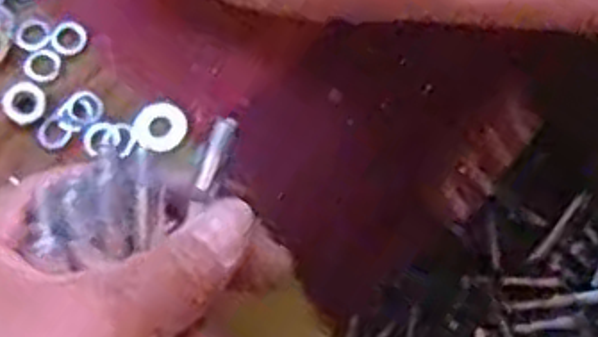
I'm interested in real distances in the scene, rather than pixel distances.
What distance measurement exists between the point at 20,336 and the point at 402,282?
0.37 metres

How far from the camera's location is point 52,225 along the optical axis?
290mm

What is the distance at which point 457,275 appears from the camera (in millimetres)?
609

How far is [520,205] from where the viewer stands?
621mm

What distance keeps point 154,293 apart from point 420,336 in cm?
34.4

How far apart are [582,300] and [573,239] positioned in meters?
0.03

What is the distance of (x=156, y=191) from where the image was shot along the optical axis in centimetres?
30.3

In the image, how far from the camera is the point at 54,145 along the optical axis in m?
0.36

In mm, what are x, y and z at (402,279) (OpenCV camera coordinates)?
(56, 60, 607)

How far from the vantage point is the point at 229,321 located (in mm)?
361

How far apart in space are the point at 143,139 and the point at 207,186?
0.193 ft

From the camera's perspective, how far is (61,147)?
14.26 inches

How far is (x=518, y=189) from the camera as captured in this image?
622mm

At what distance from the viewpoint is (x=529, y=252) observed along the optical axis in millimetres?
615

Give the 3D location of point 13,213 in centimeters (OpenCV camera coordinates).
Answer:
(-7.5, 1.2, 29.2)

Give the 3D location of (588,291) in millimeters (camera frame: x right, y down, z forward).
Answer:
(157, 67, 608)

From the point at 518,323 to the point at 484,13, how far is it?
1.050ft
